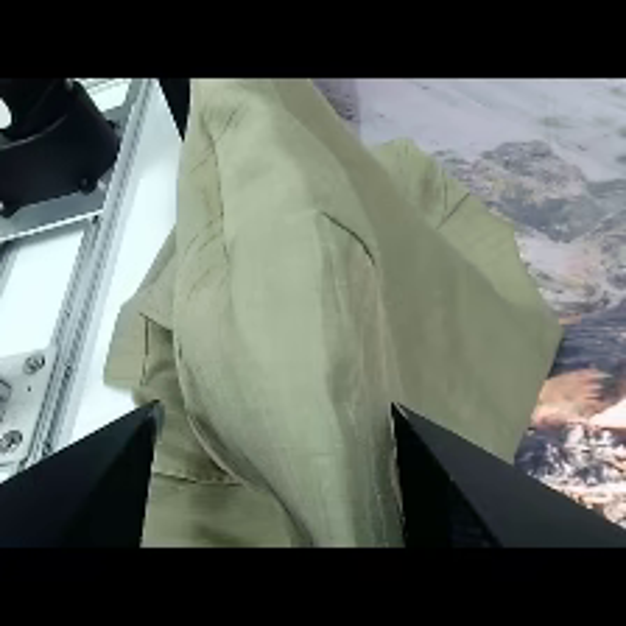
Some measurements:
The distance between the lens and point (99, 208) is 69.1 cm.
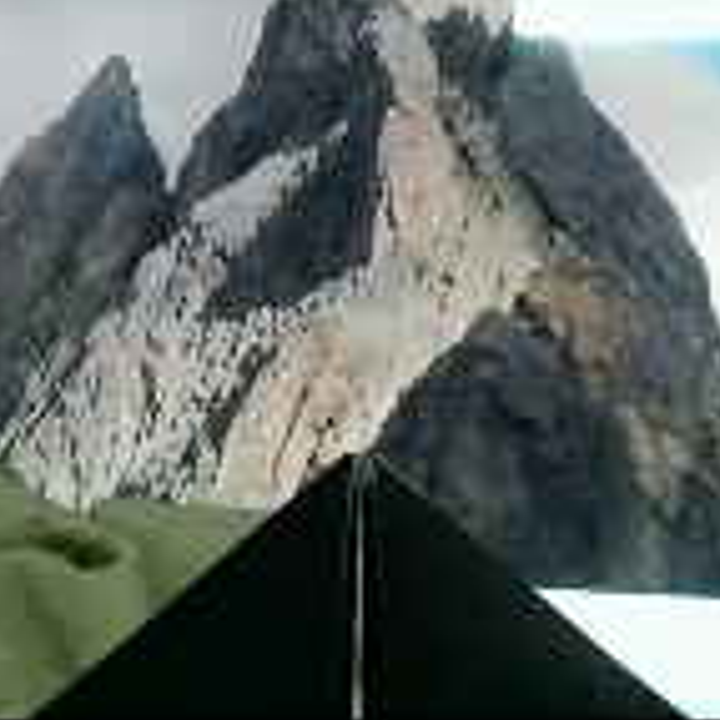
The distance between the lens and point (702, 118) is 73.6 cm.
